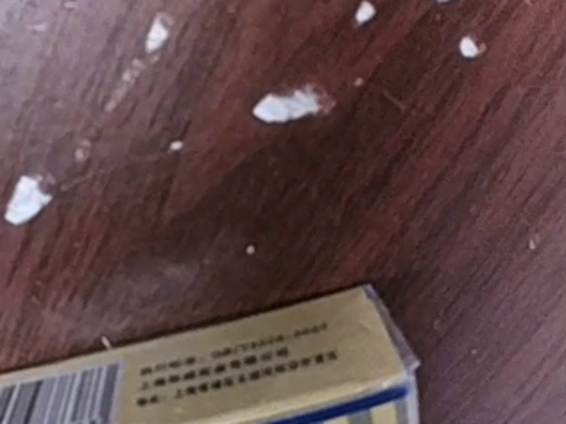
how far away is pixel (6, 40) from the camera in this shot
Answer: ~6.0 centimetres.
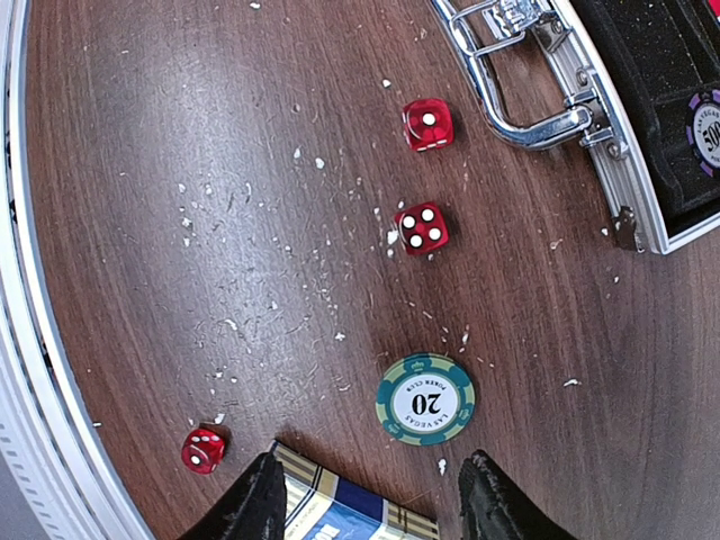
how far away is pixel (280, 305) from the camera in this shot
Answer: ~15.1 centimetres.
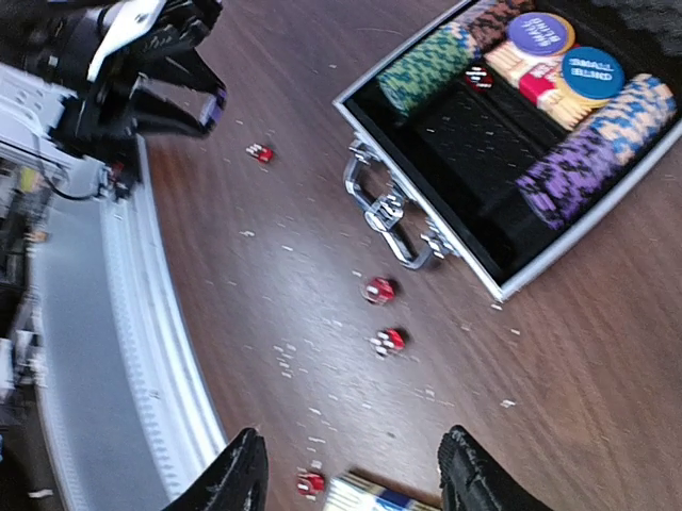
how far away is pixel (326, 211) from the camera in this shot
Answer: ~30.8 centimetres.
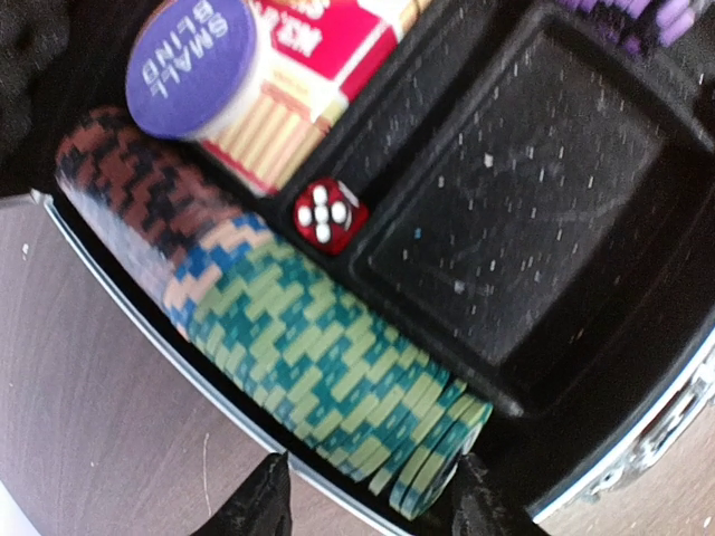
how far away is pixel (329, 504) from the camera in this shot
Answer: ~13.8 centimetres.
